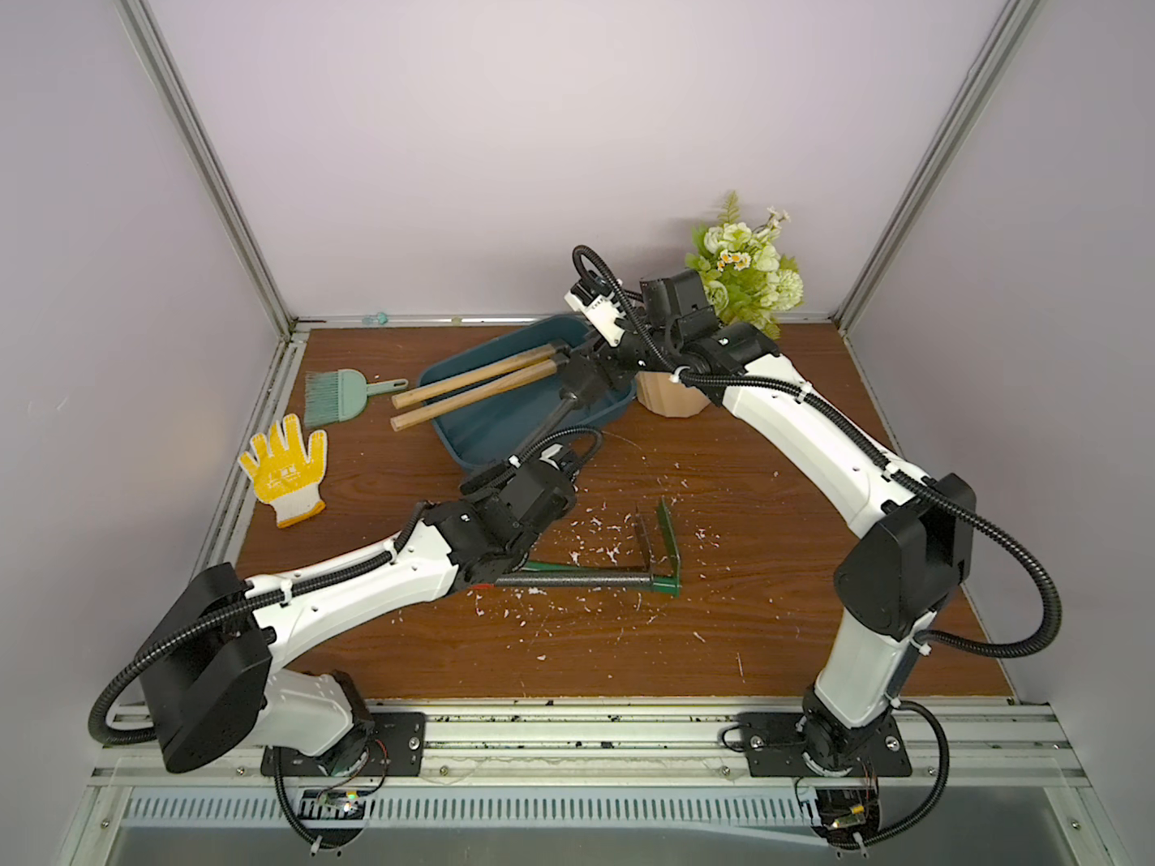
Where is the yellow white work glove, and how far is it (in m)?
(288, 478), 1.001 m
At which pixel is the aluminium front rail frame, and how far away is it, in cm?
(472, 748), 76.5 cm
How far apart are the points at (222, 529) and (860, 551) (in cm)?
94.1
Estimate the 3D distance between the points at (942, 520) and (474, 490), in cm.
48.2
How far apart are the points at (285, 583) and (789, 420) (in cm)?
45.0
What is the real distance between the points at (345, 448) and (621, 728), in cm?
62.3
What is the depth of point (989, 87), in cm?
85.7
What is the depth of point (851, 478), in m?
0.49
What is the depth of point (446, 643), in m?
0.83
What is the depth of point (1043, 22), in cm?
78.6
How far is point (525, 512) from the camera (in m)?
0.61
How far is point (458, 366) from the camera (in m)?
1.07
